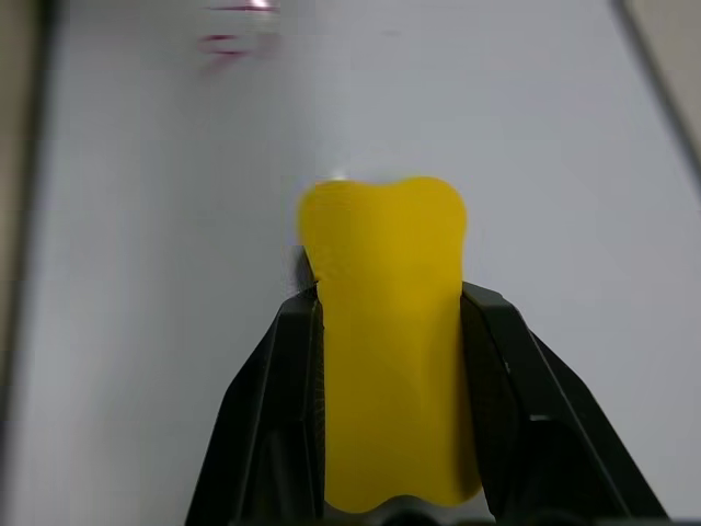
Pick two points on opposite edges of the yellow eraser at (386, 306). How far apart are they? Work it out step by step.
True size: about 6.4 cm
Edge pixels: (380, 184), (397, 494)
Apparent size = sqrt((397 - 380)^2 + (494 - 184)^2) = 310 px
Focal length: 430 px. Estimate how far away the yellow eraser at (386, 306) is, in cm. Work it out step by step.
Distance from the camera = focal length * true size / apparent size = 430 * 6.4 / 310 = 8.9 cm
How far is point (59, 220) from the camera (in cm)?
10.3
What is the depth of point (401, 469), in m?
0.082
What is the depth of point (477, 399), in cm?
7.9
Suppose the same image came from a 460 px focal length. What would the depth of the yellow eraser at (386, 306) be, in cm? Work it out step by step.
Distance from the camera = focal length * true size / apparent size = 460 * 6.4 / 310 = 9.5 cm
